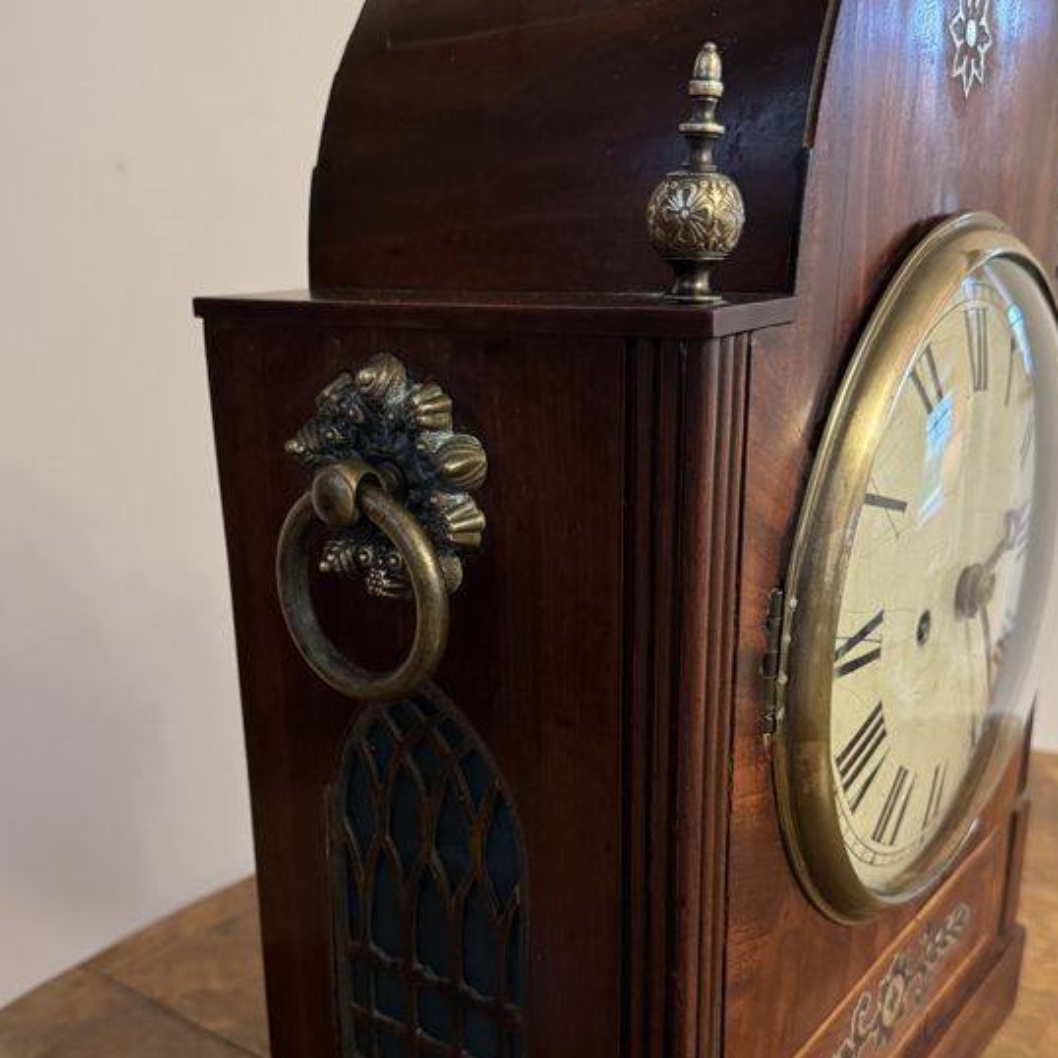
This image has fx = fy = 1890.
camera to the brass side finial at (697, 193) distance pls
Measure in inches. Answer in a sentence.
Relative to the camera, the brass side finial at (697, 193) sits at a depth of 19 inches.
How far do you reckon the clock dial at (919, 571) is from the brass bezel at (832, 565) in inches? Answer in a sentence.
The estimated distance from the brass bezel at (832, 565) to the clock dial at (919, 571) is 3 inches.
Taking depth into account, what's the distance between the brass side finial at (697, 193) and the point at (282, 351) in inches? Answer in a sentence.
Between the brass side finial at (697, 193) and the point at (282, 351), the distance is 6 inches.
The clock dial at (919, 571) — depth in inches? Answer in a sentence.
The distance from the camera to the clock dial at (919, 571) is 24 inches.
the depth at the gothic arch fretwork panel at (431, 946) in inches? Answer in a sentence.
Seen from the camera, the gothic arch fretwork panel at (431, 946) lies at a depth of 24 inches.
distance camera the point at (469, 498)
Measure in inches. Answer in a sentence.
Seen from the camera, the point at (469, 498) lies at a depth of 21 inches.
